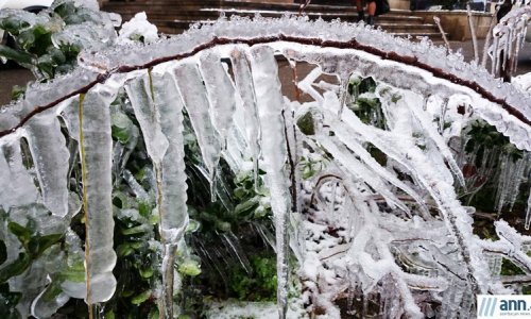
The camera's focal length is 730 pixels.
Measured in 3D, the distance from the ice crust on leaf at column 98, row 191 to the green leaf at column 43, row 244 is 20.2 centimetres.
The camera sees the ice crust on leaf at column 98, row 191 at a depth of 67.0 centimetres.
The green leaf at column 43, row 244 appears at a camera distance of 83.3 centimetres.
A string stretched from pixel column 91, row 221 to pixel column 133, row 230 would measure 28.0 centimetres.
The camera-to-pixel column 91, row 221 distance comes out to 68.1 centimetres.
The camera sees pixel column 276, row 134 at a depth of 65.1 centimetres.
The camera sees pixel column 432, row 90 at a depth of 61.5 centimetres.
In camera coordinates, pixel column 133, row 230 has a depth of 95.8 centimetres.
